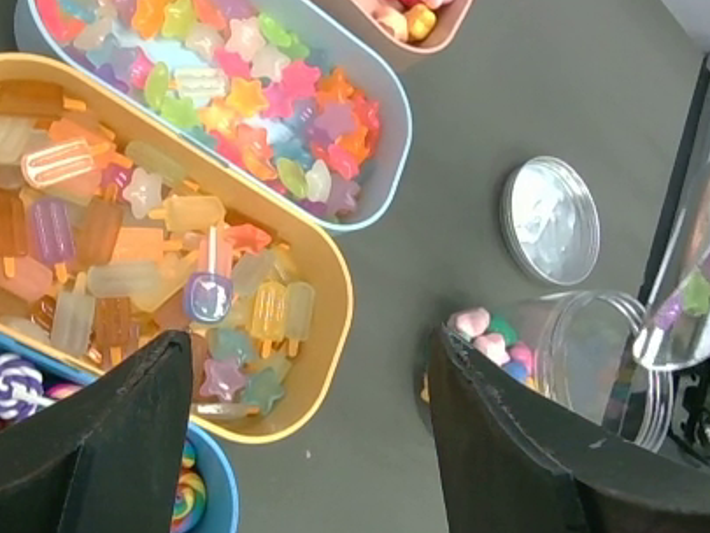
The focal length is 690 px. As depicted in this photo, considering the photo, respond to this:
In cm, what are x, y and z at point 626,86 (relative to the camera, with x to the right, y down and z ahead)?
(21.8, -14.5, 56.4)

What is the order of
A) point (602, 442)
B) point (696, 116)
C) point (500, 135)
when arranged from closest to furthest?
1. point (602, 442)
2. point (500, 135)
3. point (696, 116)

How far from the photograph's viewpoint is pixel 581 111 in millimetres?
521

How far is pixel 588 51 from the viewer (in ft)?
1.775

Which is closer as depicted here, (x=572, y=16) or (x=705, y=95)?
(x=572, y=16)

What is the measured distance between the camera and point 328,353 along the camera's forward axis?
311 mm

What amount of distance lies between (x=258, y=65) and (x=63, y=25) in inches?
3.88

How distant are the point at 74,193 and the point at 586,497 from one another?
252mm

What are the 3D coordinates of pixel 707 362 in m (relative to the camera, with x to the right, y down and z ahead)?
(0.264, 0.072, 0.533)

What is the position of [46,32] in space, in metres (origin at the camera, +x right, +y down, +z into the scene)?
(-0.119, -0.090, 0.253)

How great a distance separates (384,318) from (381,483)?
8.7 cm

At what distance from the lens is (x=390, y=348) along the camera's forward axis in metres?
0.378

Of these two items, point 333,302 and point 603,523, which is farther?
point 333,302

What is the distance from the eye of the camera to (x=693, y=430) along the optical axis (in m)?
0.518

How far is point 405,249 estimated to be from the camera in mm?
398

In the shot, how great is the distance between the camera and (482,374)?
0.116 metres

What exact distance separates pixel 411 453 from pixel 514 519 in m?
0.296

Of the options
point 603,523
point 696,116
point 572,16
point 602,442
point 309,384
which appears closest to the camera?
point 603,523

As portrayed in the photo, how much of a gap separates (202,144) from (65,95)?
0.190 feet

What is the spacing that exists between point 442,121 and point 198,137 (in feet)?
0.574

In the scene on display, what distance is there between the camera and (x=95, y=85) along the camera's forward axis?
26.3 centimetres

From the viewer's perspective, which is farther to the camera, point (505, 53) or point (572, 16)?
point (572, 16)

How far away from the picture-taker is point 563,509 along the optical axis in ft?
0.233
